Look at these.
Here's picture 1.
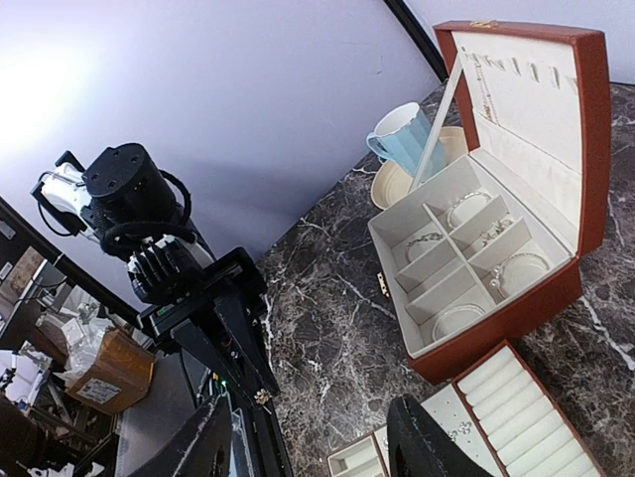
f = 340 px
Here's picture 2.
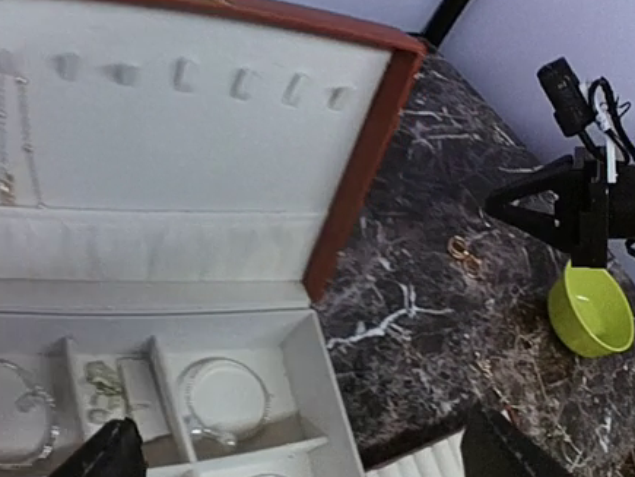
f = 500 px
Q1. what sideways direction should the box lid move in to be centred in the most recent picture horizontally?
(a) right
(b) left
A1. a

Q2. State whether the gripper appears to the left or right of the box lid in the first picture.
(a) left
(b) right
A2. a

